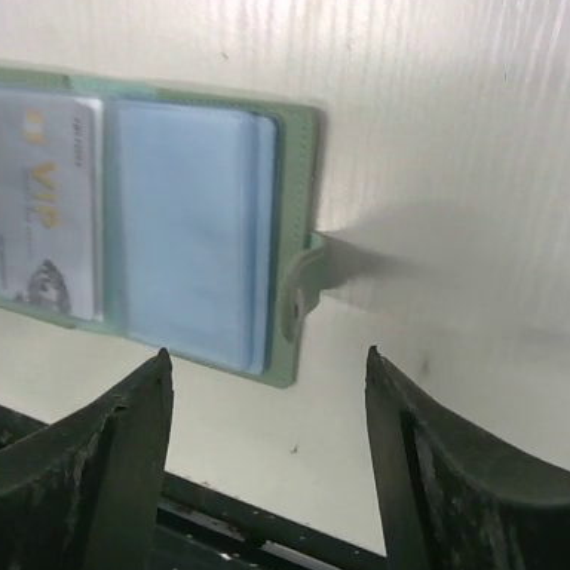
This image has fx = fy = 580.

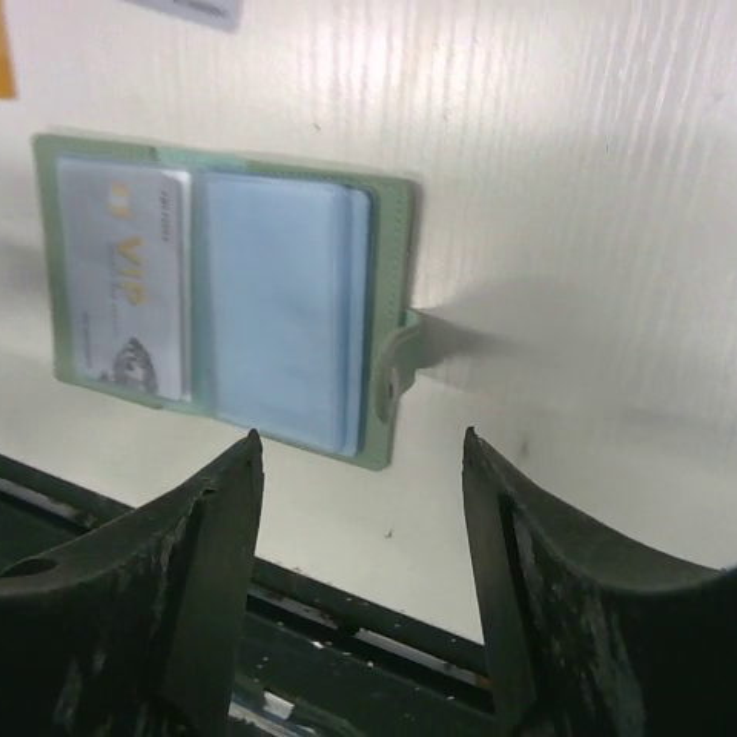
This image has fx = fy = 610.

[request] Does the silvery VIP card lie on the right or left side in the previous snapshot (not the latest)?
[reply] left
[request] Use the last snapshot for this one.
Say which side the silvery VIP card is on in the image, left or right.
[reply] left
